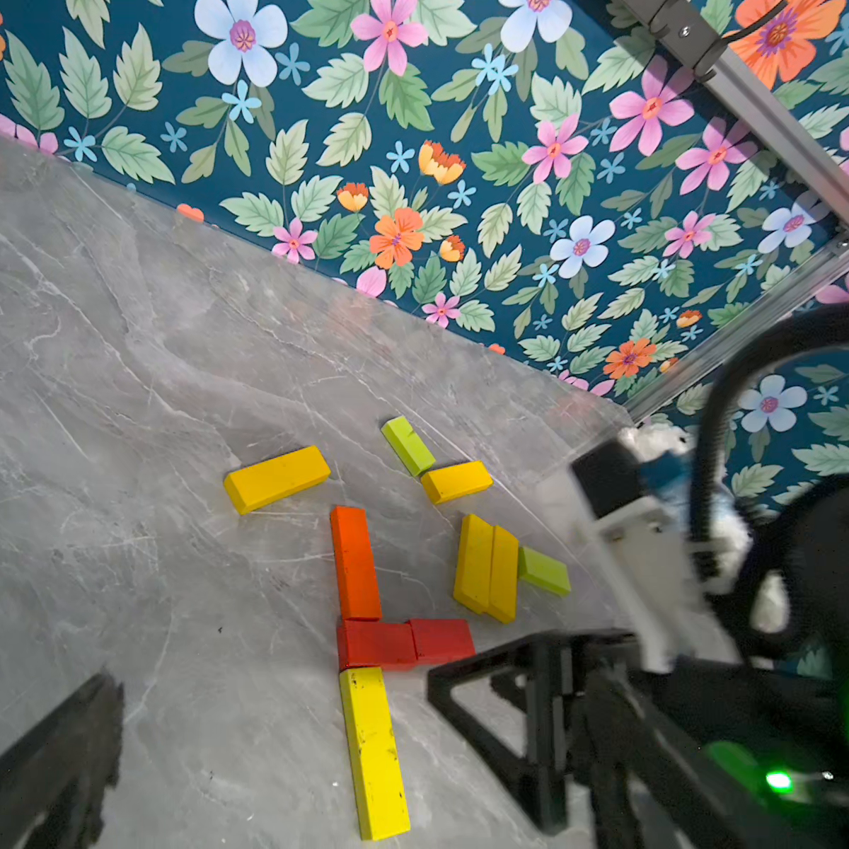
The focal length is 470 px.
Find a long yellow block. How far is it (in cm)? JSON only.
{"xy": [477, 532], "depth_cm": 47.3}
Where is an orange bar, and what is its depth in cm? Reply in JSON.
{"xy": [359, 591], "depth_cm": 36.9}
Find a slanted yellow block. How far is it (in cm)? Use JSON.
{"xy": [453, 482], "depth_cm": 49.9}
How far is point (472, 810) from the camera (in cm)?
33.1
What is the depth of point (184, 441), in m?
0.38
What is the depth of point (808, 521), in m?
0.12
